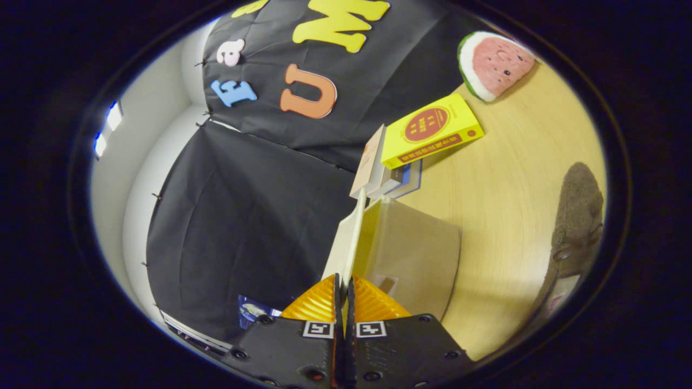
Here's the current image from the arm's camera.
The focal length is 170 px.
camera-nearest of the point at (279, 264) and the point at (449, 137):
The point at (449, 137).
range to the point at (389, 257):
17 cm.
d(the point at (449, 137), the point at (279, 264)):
110 cm.
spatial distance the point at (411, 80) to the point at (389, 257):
69 cm.
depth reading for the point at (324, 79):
60 cm.
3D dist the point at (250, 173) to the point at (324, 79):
83 cm.
